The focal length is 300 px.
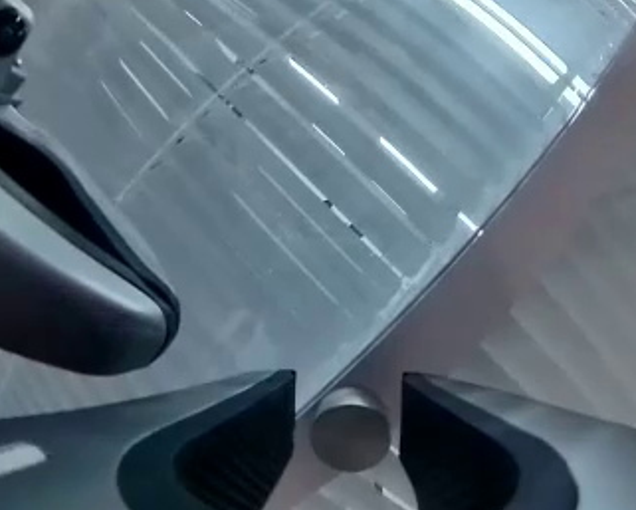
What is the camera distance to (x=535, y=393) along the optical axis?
0.120m

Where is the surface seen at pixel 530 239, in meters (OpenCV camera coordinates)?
(0.093, -0.006, 0.113)

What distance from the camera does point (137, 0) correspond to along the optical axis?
0.162 m

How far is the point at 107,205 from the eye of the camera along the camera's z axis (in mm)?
160

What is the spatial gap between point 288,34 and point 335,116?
6.3cm

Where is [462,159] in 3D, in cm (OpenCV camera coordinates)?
(7.2, -4.7, 13.4)

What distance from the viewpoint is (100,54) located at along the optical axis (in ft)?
0.540

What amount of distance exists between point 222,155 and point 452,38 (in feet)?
0.479

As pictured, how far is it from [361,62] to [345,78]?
0.014m

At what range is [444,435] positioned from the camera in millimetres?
80

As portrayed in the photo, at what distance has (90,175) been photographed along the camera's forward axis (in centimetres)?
16.3

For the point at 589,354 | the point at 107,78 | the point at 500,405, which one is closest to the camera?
the point at 500,405

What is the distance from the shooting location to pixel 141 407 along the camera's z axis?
2.88 inches

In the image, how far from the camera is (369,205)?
0.140 metres

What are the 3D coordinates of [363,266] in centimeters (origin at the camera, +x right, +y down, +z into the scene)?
(2.1, 0.6, 13.9)

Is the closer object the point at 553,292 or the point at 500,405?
the point at 500,405

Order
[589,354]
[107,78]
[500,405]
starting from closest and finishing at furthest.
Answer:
[500,405] → [589,354] → [107,78]

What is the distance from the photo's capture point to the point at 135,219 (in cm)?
15.7

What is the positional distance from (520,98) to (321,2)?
0.427 ft

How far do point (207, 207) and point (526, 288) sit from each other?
0.160 m

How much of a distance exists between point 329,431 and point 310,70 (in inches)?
6.71

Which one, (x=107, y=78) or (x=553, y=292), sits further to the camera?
(x=107, y=78)
